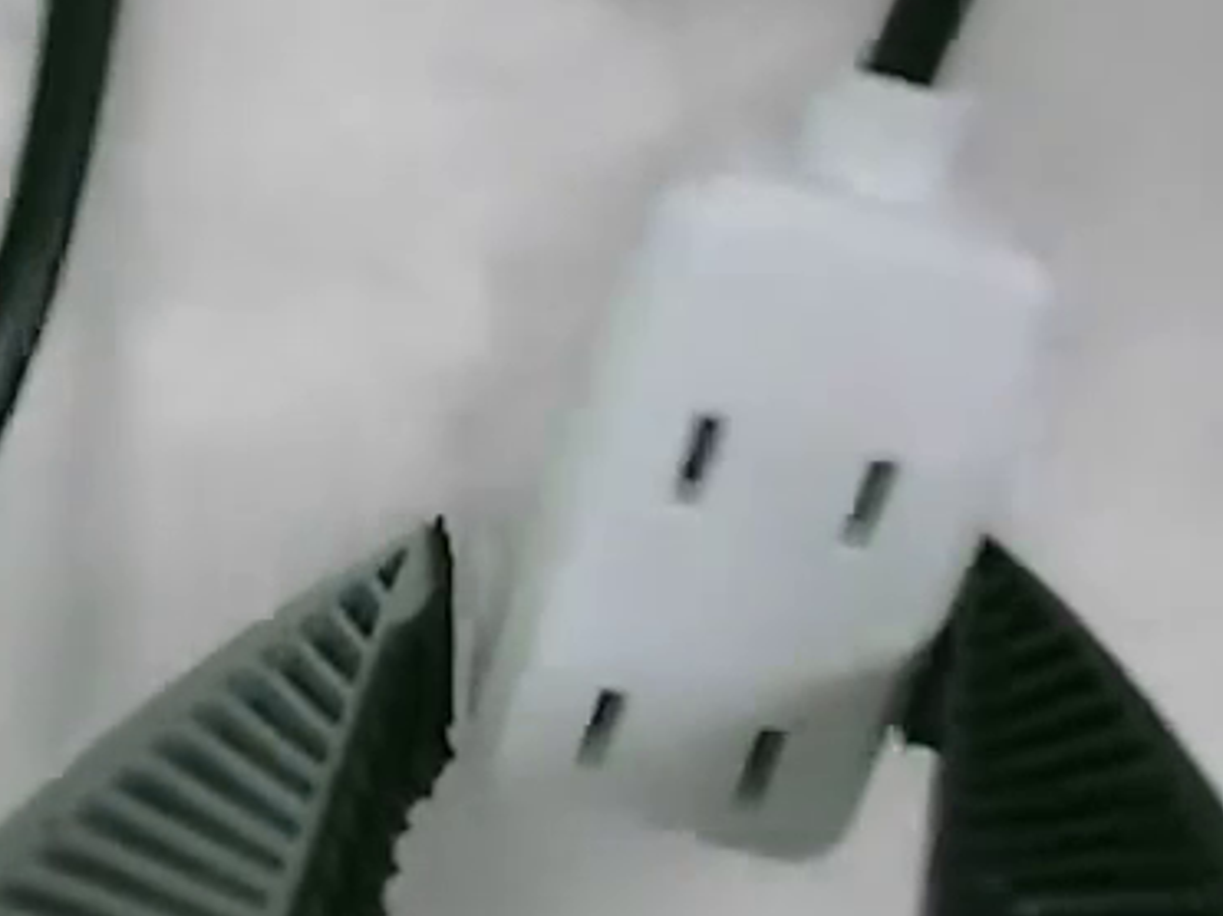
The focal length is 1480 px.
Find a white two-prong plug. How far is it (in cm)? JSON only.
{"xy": [753, 532], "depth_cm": 10.3}
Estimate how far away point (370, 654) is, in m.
0.106
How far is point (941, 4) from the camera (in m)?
0.103
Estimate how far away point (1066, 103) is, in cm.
11.0
